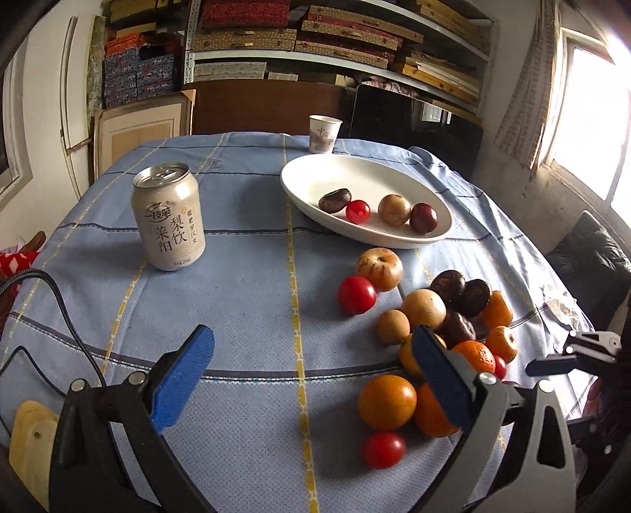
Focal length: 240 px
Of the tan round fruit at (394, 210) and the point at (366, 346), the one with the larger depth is the tan round fruit at (394, 210).
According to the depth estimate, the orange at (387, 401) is 0.12 m from the camera.
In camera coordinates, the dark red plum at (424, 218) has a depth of 0.28 m.
